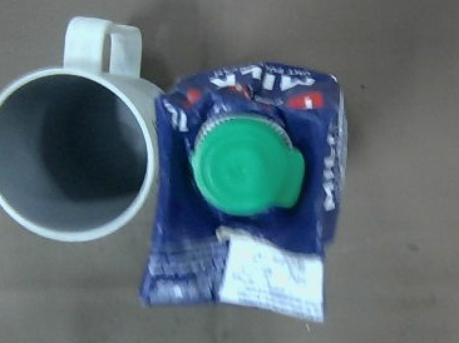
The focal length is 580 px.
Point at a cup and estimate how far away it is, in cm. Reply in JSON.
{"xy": [69, 134], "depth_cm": 34.3}
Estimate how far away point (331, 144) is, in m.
0.18
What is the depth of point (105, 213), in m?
0.30
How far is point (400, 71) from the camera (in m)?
0.36
